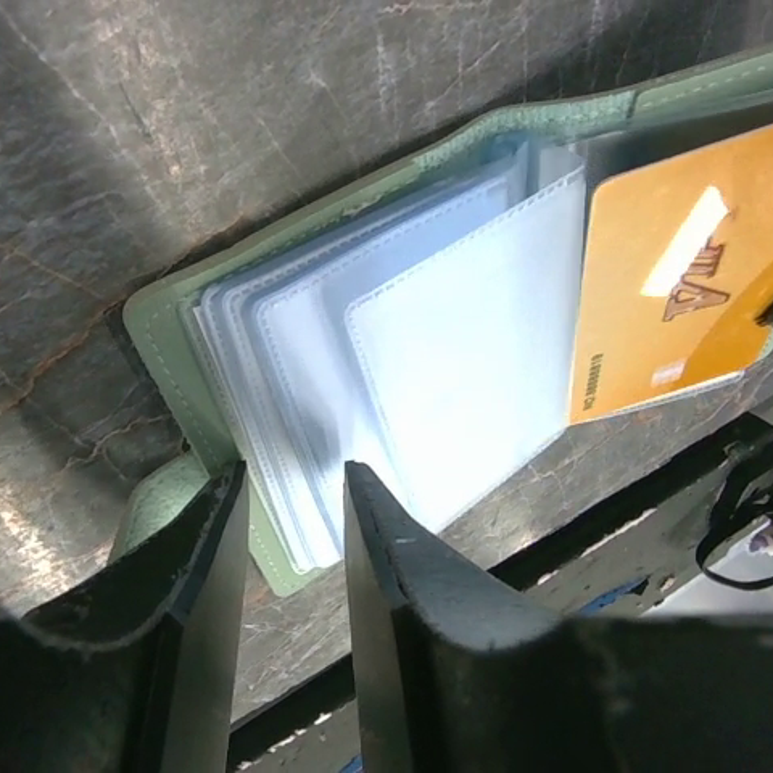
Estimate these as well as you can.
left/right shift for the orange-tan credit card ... 8.3 cm to the right
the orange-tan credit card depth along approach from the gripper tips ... 3.3 cm
